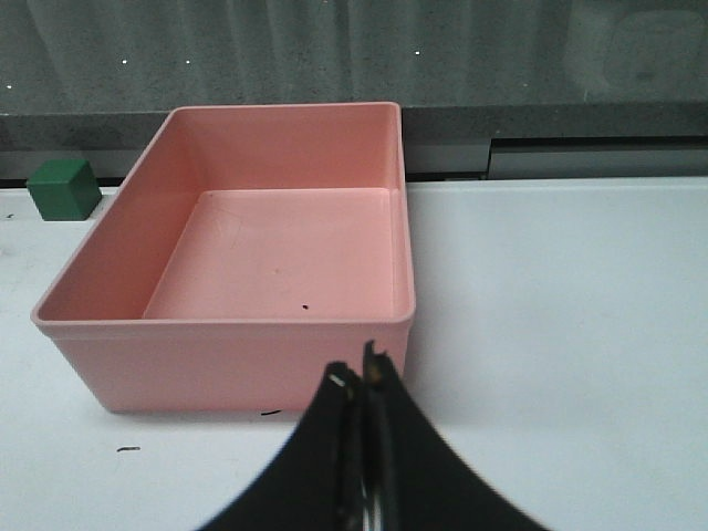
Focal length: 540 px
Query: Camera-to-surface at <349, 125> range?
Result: That's 58.3 centimeters.
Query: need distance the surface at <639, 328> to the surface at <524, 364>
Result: Around 10.8 centimeters.
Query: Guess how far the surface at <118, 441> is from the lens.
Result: 38.8 centimeters.
